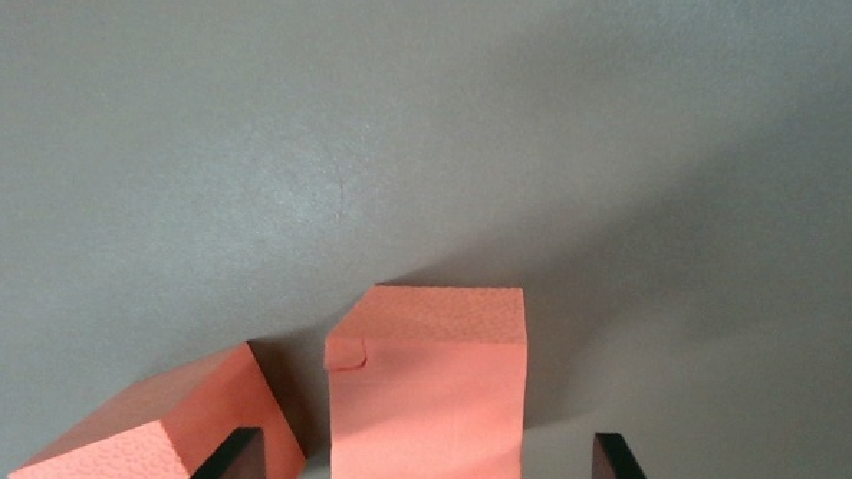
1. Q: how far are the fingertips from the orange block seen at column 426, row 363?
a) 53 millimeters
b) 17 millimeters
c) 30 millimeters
c)
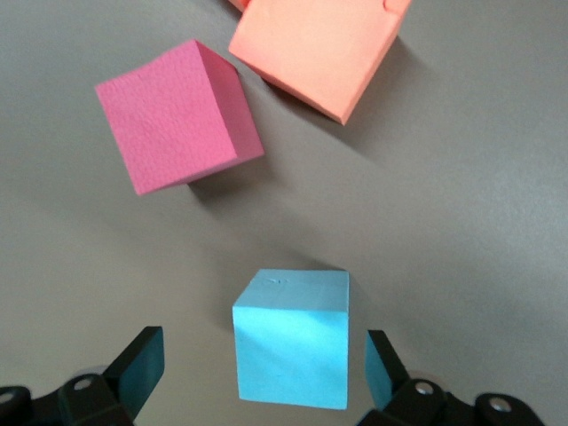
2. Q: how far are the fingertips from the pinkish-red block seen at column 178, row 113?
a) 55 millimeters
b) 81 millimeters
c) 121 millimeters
c)
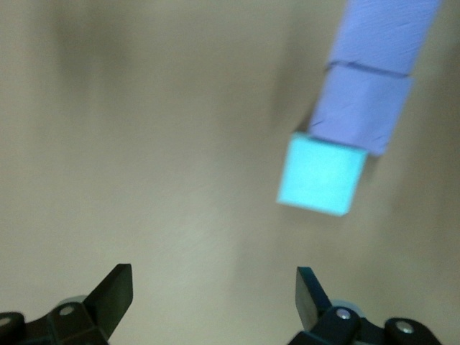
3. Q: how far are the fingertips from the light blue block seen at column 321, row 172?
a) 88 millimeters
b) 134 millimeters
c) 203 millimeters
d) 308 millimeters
b)
